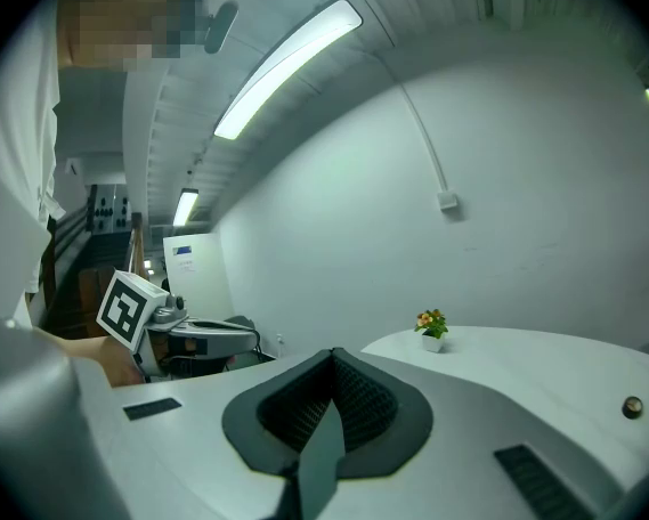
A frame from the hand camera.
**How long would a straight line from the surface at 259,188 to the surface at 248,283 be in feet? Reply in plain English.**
The distance is about 3.9 feet.

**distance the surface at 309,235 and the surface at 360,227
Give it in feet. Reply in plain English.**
Estimated: 1.5 feet.

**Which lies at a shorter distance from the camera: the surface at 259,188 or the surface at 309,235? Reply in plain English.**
The surface at 309,235 is closest.

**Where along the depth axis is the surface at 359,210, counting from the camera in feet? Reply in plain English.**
It's roughly 3.5 feet from the lens.

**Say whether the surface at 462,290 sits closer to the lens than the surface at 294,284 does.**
Yes.

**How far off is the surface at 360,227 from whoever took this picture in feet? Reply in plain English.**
Close to 3.5 feet.

